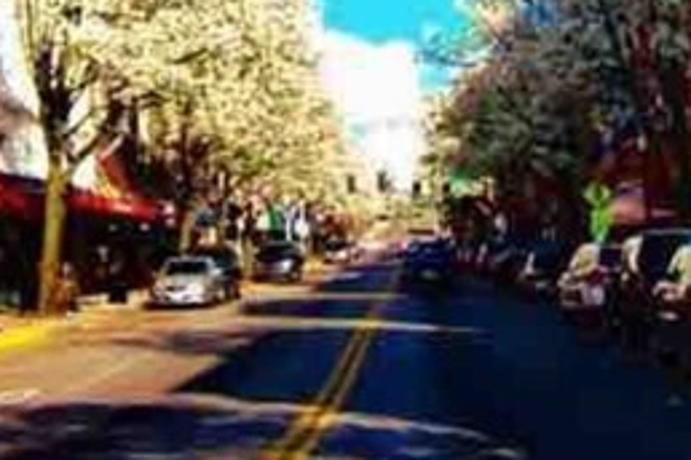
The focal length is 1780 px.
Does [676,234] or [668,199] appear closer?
[676,234]

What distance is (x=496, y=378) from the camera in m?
23.2

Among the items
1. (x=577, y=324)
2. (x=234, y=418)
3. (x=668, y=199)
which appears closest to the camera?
(x=234, y=418)

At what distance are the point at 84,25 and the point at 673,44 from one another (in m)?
14.9

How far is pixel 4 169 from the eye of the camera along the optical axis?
4930 centimetres

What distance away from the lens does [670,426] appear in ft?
56.3

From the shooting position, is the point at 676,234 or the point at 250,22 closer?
the point at 676,234

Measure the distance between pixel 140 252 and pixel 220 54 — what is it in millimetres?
24866

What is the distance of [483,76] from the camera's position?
62263mm

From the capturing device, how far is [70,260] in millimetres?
56968

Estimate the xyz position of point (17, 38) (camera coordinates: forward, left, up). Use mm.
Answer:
(50972, 9437, 5502)

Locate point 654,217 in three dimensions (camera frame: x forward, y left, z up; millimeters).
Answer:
(54817, -9460, 378)

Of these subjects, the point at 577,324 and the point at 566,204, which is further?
the point at 566,204

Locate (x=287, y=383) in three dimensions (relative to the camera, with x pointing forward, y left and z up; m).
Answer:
(22.24, 0.71, -1.90)

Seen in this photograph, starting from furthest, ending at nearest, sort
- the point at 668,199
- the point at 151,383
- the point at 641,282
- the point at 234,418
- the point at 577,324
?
the point at 668,199 > the point at 577,324 > the point at 641,282 > the point at 151,383 > the point at 234,418

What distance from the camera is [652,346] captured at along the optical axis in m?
26.9

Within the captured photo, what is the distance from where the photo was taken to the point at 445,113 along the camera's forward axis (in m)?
78.5

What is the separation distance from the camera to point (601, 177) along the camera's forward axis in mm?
61991

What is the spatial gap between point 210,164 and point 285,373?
4769 cm

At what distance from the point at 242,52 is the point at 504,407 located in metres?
39.6

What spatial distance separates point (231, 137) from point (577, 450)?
4930 centimetres

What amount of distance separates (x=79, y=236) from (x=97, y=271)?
7391 millimetres

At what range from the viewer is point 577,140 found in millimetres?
58497
